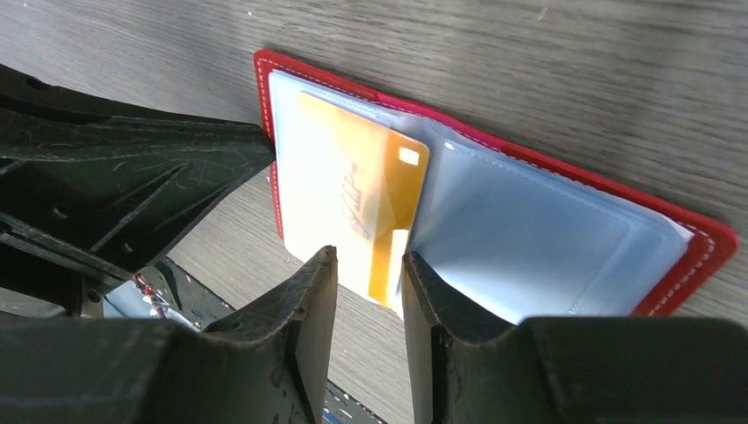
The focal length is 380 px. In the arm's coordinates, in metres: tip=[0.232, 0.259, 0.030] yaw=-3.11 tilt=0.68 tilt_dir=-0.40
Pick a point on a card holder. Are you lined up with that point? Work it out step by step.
Card holder: pixel (551, 242)
Spot straight below the gripper: (381, 245)
Error right in the picture ≈ 0.059 m
Error up in the picture ≈ 0.029 m
Picture right, in the arm's axes = (cos(yaw), sin(yaw)) = (cos(-3.11), sin(-3.11)) = (-1.000, -0.032)
Picture up, in the arm's axes = (-sin(yaw), cos(yaw)) = (0.032, -1.000)
Move = error right × picture right + error up × picture up = 0.059 × (-1.000, -0.032) + 0.029 × (0.032, -1.000) = (-0.058, -0.031) m
Goal = tip + move = (0.232, 0.259) + (-0.058, -0.031) = (0.174, 0.228) m
Distance to move = √((-0.058)² + (-0.031)²) = 0.066 m
Lined up (within 0.02 m)? 0.066 ≥ 0.02, so no
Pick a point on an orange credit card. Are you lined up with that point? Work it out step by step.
Orange credit card: pixel (377, 162)
Spot straight below the gripper: (381, 245)
Error right in the picture ≈ -0.002 m
Error up in the picture ≈ 0.037 m
Picture right, in the arm's axes = (cos(yaw), sin(yaw)) = (cos(-3.11), sin(-3.11)) = (-1.000, -0.032)
Picture up, in the arm's axes = (-sin(yaw), cos(yaw)) = (0.032, -1.000)
Move = error right × picture right + error up × picture up = -0.002 × (-1.000, -0.032) + 0.037 × (0.032, -1.000) = (0.003, -0.037) m
Goal = tip + move = (0.232, 0.259) + (0.003, -0.037) = (0.235, 0.222) m
Distance to move = √(0.003² + (-0.037)²) = 0.037 m
Lined up (within 0.02 m)? 0.037 ≥ 0.02, so no
